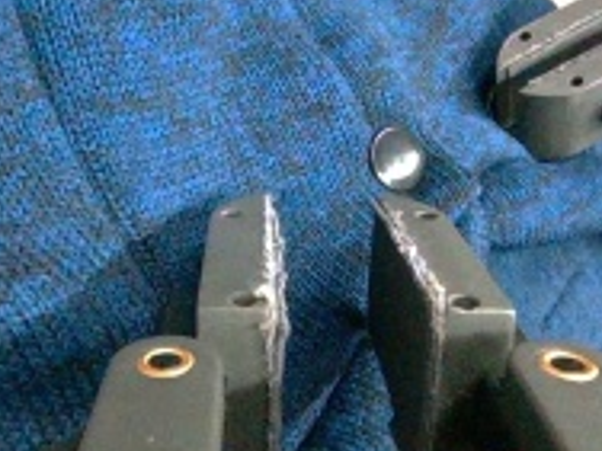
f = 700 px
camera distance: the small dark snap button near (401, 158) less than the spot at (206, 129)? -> no
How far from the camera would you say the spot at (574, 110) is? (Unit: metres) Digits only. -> 0.160
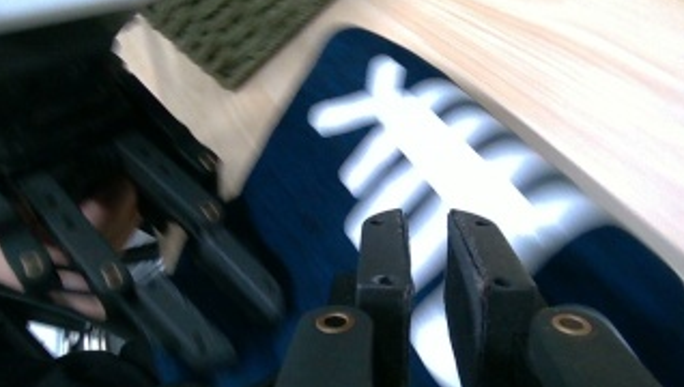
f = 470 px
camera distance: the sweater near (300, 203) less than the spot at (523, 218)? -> no
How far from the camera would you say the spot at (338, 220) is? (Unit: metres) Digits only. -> 0.204
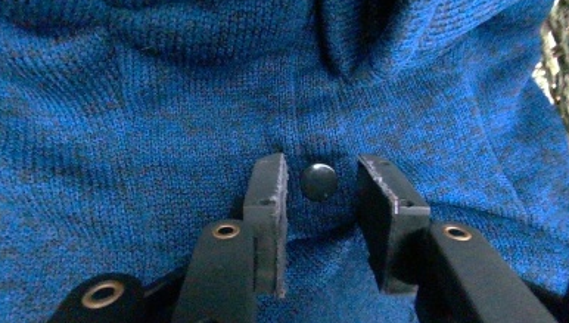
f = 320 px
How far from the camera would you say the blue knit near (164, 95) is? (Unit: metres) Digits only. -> 0.110
